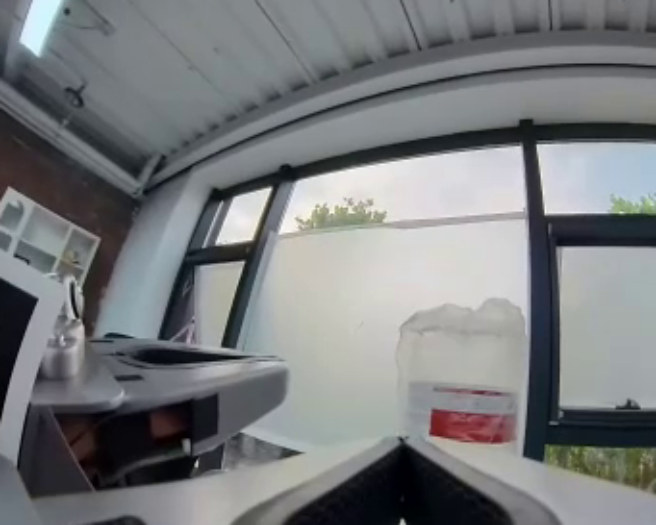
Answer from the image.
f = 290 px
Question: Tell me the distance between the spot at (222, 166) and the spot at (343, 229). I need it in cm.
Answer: It comes to 135cm.

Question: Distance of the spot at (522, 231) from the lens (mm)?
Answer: 1112mm from the camera.

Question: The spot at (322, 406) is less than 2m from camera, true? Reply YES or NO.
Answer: YES

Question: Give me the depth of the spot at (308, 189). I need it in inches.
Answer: Close to 83in.

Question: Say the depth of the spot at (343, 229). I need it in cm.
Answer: Close to 173cm.

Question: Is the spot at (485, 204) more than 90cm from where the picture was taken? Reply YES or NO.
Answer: YES

